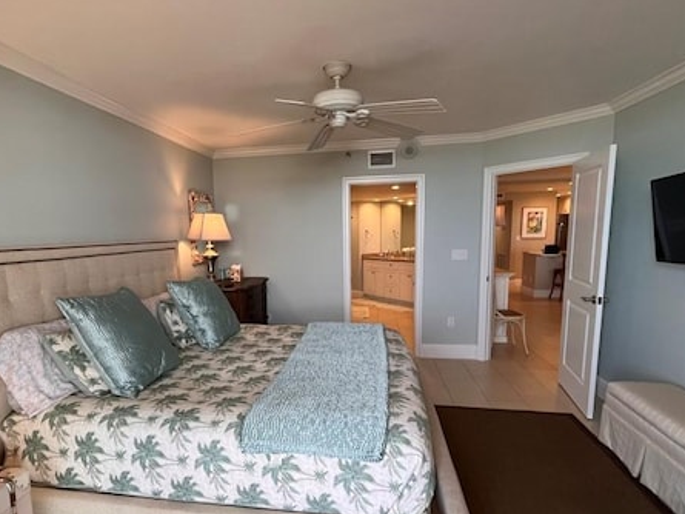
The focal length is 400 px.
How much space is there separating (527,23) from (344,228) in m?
2.80

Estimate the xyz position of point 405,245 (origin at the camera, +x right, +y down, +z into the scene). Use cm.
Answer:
(148, -23, 1012)

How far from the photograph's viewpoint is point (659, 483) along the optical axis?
2247mm

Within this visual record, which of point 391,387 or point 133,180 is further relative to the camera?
point 133,180

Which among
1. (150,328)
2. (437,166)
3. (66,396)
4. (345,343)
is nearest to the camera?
(66,396)

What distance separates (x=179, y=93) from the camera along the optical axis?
273cm

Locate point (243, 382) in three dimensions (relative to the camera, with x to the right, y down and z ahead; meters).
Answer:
(-0.53, 0.67, 2.01)

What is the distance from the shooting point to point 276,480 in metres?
1.50

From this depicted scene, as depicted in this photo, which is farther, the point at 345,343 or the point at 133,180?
the point at 133,180

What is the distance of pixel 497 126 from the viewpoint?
4.23m

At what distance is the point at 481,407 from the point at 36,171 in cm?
358

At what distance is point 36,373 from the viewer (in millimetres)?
1691

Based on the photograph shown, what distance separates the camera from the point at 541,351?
4.96 metres

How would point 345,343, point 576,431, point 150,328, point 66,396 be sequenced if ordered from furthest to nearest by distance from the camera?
1. point 576,431
2. point 345,343
3. point 150,328
4. point 66,396

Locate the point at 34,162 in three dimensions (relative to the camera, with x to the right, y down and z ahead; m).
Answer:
(-1.76, -0.53, 2.15)

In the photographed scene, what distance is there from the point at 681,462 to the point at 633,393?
1.70 feet

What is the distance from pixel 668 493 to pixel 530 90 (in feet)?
8.61

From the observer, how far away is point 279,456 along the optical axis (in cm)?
149

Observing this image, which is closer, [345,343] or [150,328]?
[150,328]

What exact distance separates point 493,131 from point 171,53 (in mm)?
3288

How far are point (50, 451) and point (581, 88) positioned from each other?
3919mm

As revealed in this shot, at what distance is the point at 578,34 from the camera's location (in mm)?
2270

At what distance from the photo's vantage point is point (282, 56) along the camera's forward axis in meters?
2.25
